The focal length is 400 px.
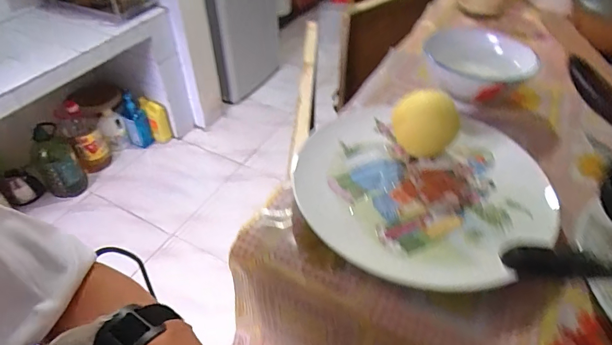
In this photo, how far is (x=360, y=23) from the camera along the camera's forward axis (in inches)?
37.76

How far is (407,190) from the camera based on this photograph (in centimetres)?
44.6

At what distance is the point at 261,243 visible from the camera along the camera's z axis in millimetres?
417

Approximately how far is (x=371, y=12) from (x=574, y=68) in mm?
650

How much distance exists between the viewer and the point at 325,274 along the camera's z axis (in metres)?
0.385

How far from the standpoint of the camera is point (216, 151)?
7.293 feet

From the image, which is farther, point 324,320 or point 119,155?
point 119,155

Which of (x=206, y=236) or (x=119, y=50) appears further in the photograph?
(x=119, y=50)

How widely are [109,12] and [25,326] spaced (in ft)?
5.522

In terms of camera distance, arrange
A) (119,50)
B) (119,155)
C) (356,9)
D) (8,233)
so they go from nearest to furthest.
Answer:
(8,233)
(356,9)
(119,50)
(119,155)

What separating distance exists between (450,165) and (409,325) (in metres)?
0.206

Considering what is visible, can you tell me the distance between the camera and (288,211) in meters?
0.432

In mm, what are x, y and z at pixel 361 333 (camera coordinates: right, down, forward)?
(52, 151, 377)

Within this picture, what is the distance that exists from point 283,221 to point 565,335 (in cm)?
27.1

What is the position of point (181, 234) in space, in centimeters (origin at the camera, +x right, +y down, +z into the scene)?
(-52.8, 26.3, 170.9)

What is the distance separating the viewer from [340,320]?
0.383 metres

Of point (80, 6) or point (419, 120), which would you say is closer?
point (419, 120)

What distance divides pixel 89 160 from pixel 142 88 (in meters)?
0.444

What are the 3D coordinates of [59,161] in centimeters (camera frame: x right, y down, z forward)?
(-107.6, -4.9, 175.4)

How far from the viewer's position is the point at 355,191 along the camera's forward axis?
442 millimetres

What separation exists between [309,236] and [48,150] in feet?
5.667

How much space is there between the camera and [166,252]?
5.430ft

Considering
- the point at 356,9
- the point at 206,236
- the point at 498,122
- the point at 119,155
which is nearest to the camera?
the point at 498,122
